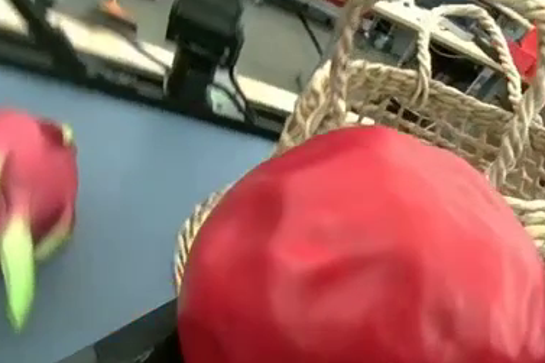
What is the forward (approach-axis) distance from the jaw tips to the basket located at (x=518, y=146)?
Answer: 15.0 cm forward.
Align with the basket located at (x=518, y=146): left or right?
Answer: For the basket located at (x=518, y=146), it's right.
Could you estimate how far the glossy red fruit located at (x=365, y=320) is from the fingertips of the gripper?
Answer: It's 5.1 cm.
